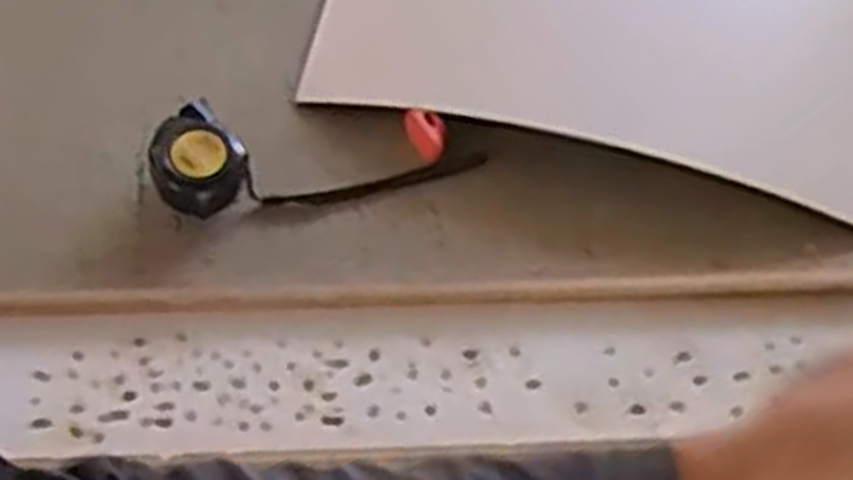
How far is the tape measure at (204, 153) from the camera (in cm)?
79.0
